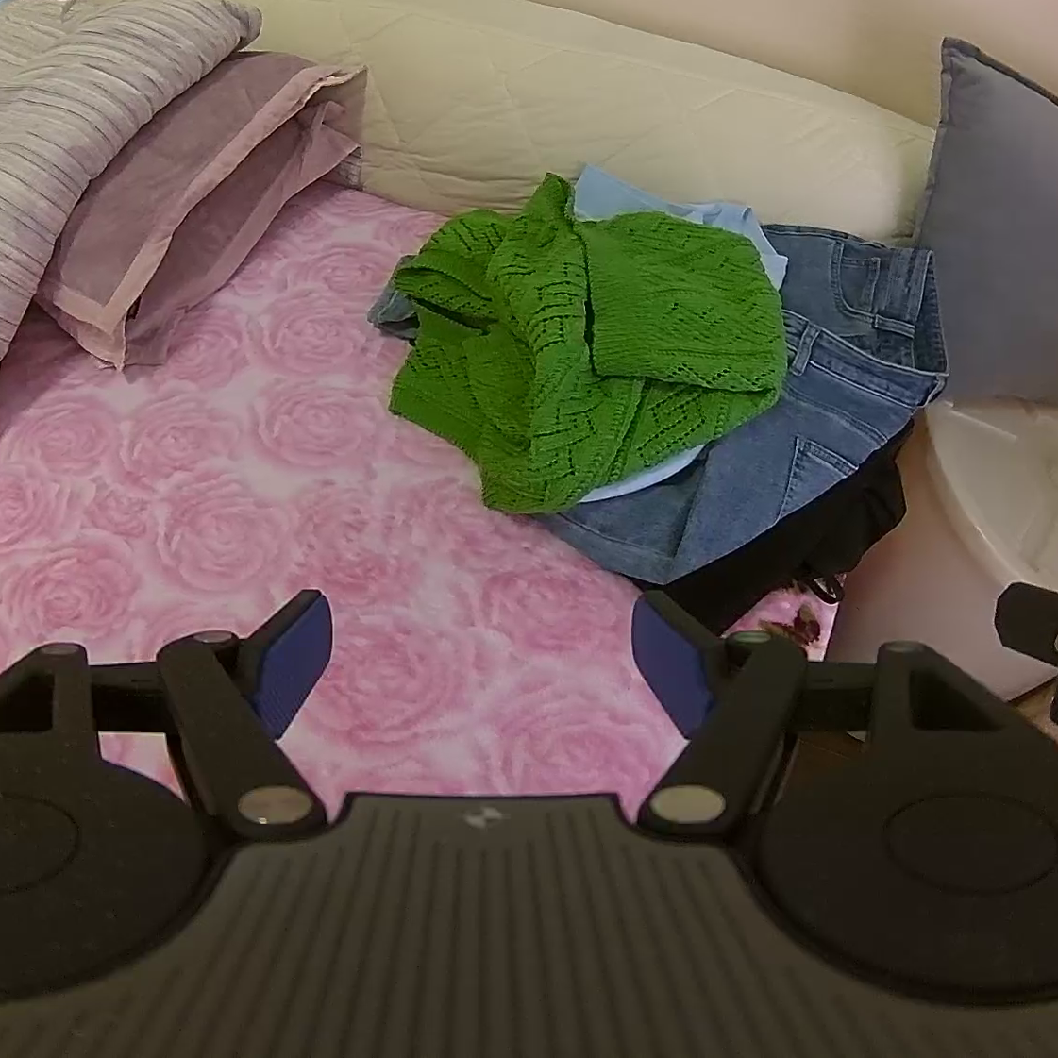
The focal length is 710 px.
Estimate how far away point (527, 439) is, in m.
0.564
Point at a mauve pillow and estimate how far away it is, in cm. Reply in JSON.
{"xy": [194, 189], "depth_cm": 68.4}
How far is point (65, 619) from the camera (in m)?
0.512
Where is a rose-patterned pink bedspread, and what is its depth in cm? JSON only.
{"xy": [138, 491], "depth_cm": 60.2}
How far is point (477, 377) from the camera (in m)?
0.634
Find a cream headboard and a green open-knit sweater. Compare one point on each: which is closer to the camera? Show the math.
Cream headboard: pixel (591, 104), depth ≈ 72.5 cm
Green open-knit sweater: pixel (591, 349), depth ≈ 55.4 cm
Comparison: 55.4 < 72.5
Closer to the camera: green open-knit sweater
